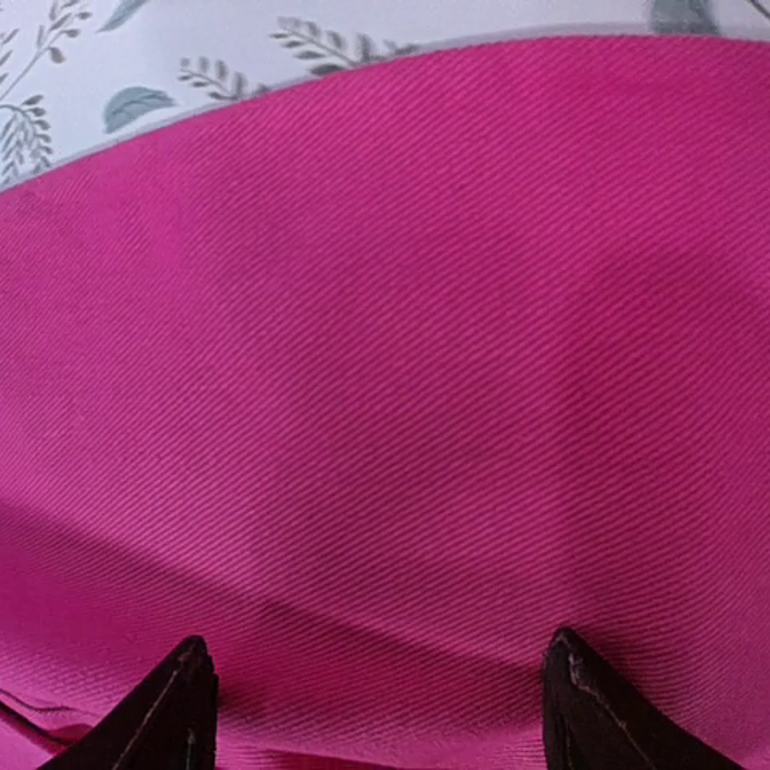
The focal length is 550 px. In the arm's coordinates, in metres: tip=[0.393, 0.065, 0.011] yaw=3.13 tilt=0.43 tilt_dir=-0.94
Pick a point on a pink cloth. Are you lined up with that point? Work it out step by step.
Pink cloth: pixel (385, 369)
Spot straight below the gripper: (379, 661)
Gap right in the picture ≈ 0.000 m
Gap up in the picture ≈ 0.054 m
Picture right, in the arm's axes = (cos(yaw), sin(yaw)) = (cos(3.13), sin(3.13)) = (-1.000, 0.012)
Picture up, in the arm's axes = (-sin(yaw), cos(yaw)) = (-0.012, -1.000)
Move = gap right · picture right + gap up · picture up = 0.000 · (-1.000, 0.012) + 0.054 · (-0.012, -1.000) = (-0.001, -0.054) m
New position = tip + move = (0.393, 0.065) + (-0.001, -0.054) = (0.392, 0.011) m
Distance to move = √((-0.001)² + (-0.054)²) = 0.054 m
Lined up (within 0.02 m)? 0.054 ≥ 0.02, so no
